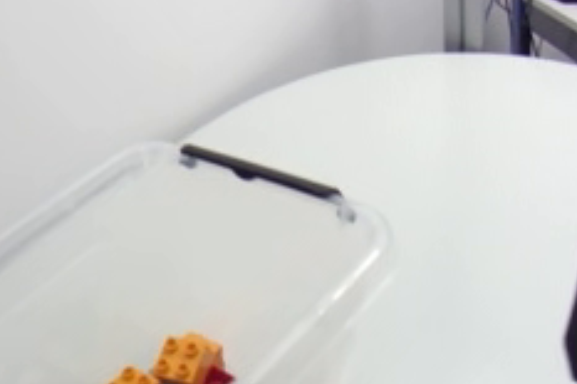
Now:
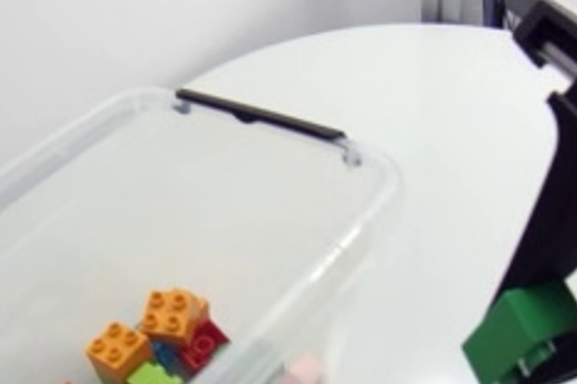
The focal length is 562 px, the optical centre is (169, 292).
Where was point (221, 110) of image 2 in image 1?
[222, 166]
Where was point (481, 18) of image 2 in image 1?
[508, 42]
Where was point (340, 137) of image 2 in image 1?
[334, 194]
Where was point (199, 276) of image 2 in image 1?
[212, 323]
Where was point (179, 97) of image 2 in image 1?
[183, 153]
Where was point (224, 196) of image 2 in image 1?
[230, 247]
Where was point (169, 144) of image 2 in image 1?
[175, 198]
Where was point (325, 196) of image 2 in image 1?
[323, 250]
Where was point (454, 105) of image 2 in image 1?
[473, 138]
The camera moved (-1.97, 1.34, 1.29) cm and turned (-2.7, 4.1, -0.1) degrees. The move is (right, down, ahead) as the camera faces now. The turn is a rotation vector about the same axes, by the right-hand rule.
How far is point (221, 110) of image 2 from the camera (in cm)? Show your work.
In image 1: (222, 166)
Lens distortion: too large to triangulate
Depth ≈ 29.0 cm
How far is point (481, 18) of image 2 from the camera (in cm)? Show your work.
In image 1: (508, 42)
Lens distortion: too large to triangulate
Depth ≈ 122.1 cm
